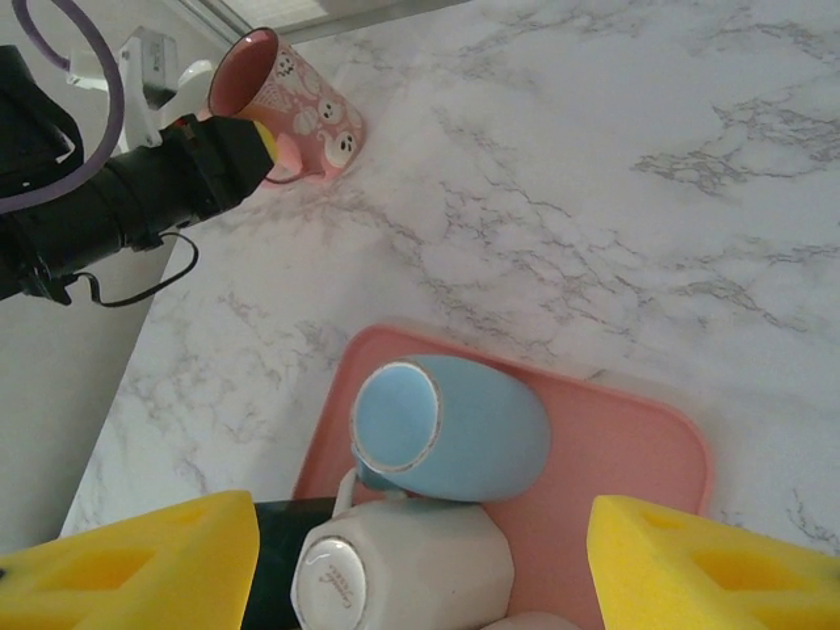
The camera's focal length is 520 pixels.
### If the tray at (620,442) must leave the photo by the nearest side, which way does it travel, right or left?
Right.

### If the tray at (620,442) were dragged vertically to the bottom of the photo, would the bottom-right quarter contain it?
Yes.

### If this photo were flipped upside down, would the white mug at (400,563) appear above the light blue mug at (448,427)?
Yes.

